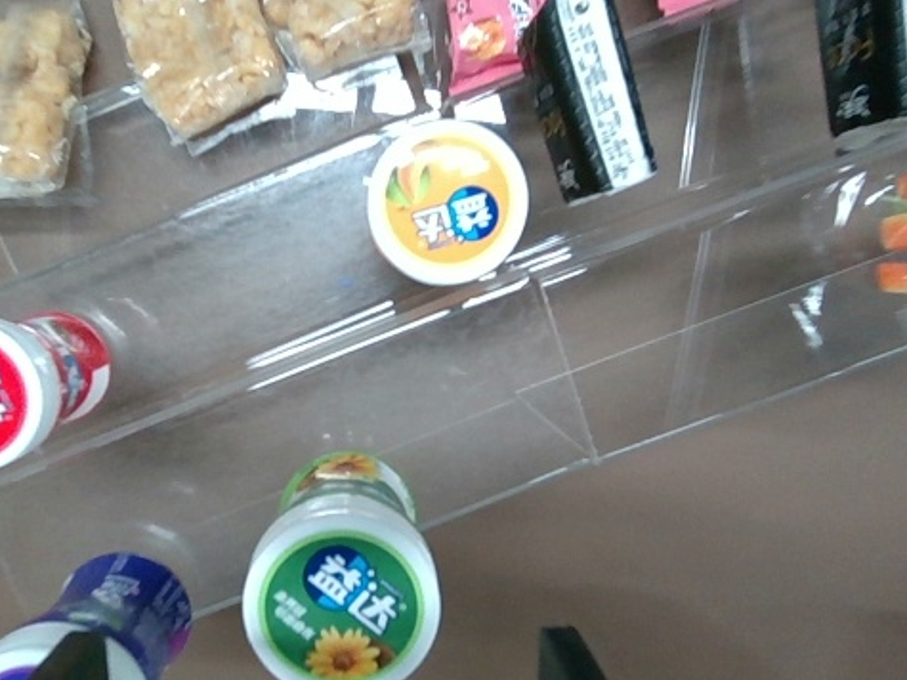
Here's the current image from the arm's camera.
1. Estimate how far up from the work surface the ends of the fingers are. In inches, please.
10.9
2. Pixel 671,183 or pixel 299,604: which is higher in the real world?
pixel 299,604
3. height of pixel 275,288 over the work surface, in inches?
0.0
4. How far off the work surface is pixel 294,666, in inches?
9.1
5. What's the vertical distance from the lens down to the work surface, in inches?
16.6
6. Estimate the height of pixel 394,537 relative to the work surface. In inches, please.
9.1
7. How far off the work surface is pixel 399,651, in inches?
9.1
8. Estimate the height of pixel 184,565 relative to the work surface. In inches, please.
5.8
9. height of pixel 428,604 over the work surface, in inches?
9.1
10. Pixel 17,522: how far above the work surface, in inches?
5.9
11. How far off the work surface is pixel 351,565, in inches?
9.1
